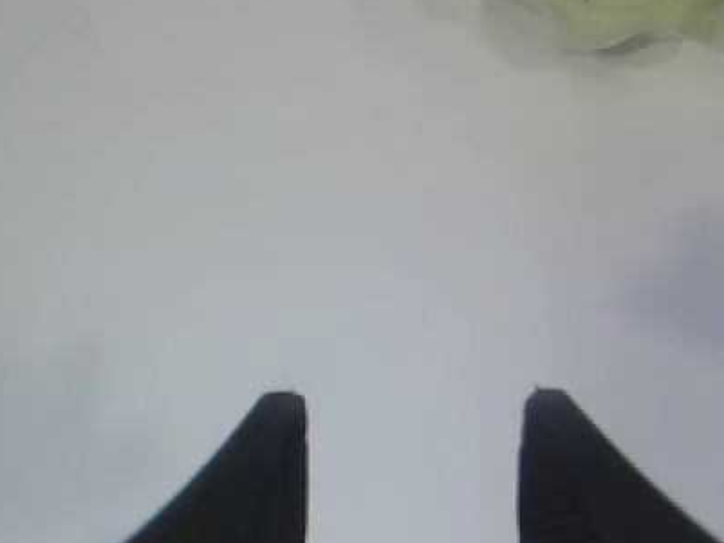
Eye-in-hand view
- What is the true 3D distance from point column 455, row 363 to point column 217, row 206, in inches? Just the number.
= 6.6
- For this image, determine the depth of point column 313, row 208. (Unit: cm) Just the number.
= 50.8
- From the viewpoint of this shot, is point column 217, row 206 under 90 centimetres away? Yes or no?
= yes
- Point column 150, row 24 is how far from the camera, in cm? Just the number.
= 57.2
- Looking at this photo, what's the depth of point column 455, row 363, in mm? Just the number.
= 465
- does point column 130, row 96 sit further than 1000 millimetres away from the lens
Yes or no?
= no
